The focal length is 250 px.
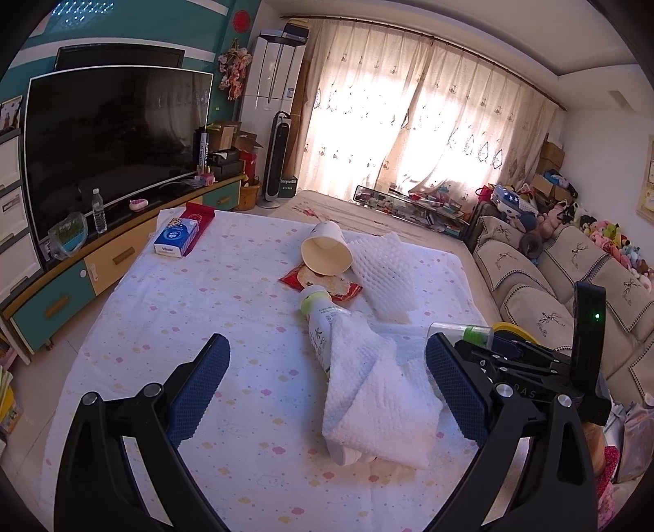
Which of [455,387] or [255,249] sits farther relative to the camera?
[255,249]

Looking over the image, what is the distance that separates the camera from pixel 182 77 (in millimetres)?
1131

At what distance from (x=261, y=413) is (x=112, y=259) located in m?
1.314

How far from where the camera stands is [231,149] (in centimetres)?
188.4

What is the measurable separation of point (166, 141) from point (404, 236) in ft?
6.674

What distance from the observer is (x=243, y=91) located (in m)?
1.902

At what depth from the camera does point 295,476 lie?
15.6 cm

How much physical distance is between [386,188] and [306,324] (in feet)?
8.992

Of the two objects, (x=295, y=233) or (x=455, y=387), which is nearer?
(x=455, y=387)

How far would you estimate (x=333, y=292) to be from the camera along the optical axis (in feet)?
1.195

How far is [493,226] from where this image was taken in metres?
1.848

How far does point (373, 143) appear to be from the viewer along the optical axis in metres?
2.527

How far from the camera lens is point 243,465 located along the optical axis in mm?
154

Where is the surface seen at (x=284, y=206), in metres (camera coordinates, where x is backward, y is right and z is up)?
(-2.032, -0.334, 0.519)

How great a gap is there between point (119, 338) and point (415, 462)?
0.328 m

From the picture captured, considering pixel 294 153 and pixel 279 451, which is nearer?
pixel 279 451

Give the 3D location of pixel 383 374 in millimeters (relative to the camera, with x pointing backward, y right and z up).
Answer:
(-195, 50, -88)

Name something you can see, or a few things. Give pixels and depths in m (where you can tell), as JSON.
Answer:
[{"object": "TV", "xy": [114, 147]}, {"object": "sofa", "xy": [530, 286], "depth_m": 1.198}, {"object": "blue tissue box", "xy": [178, 236], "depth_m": 0.351}, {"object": "green-capped drink bottle", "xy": [321, 323], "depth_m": 0.256}, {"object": "tipped paper cup", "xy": [327, 254], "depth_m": 0.382}, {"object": "white foam net", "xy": [383, 274]}]
